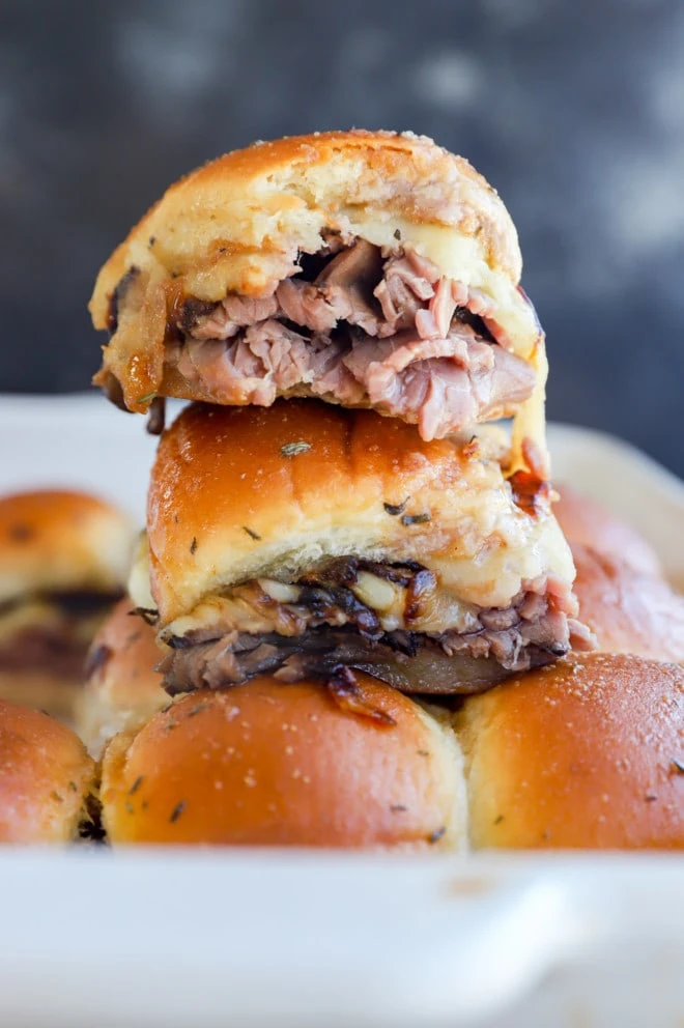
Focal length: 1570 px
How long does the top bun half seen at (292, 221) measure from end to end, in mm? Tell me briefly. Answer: I'd say 60 mm.
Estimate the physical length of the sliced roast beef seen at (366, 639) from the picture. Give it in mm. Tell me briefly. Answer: Somewhere around 62 mm.
